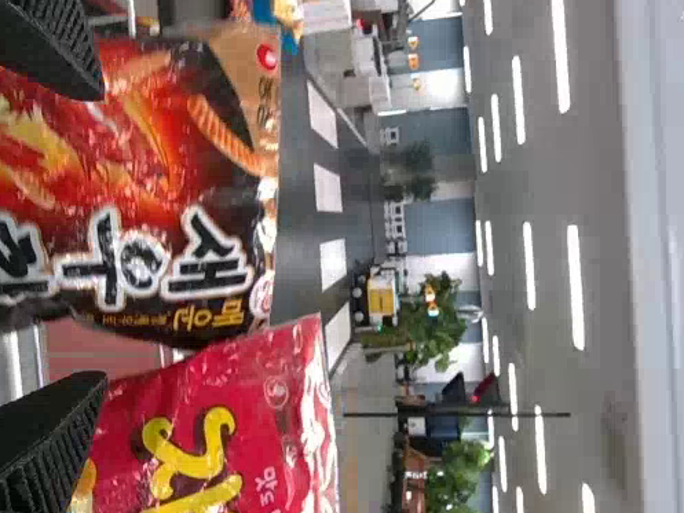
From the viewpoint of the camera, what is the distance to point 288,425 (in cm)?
24.0

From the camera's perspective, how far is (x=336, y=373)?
232.96 inches

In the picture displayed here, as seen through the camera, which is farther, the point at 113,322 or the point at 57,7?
the point at 113,322

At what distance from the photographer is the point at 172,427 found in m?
0.227

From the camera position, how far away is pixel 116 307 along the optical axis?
0.231 meters

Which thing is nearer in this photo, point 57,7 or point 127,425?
point 57,7

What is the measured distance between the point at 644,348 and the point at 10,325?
0.283m

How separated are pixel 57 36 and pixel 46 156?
0.352ft

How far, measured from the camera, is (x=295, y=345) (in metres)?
0.247

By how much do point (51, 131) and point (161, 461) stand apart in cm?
14.2

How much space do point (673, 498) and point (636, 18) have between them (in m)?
0.226

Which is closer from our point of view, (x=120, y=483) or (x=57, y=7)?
(x=57, y=7)

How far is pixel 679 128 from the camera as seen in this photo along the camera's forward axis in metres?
0.250

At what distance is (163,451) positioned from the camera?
22.4 cm

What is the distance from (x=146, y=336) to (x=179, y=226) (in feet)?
0.179

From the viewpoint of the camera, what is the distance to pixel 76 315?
0.227m

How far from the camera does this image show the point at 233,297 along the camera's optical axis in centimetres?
26.1

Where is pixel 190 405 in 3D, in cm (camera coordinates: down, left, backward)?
(6.3, 6.4, -23.0)

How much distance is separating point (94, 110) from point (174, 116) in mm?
33

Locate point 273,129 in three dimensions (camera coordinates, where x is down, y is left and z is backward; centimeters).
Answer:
(-6.3, 3.4, -26.7)

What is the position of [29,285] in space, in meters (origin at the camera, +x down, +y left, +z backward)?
(0.012, 0.125, -0.211)
